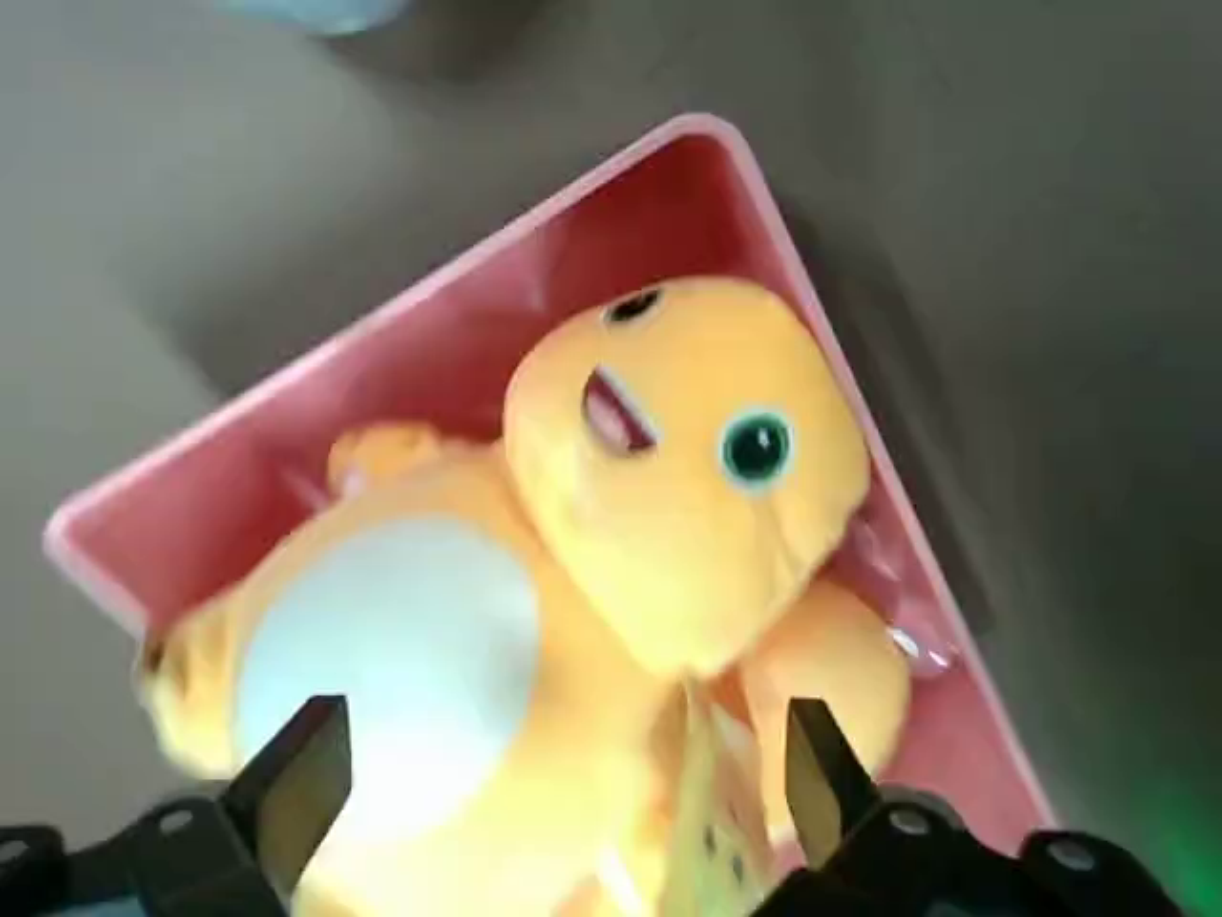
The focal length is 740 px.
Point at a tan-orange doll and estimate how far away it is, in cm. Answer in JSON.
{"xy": [516, 600], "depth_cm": 19.8}
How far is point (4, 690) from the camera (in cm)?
39.8
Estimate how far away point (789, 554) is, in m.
0.20
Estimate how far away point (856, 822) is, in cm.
10.1
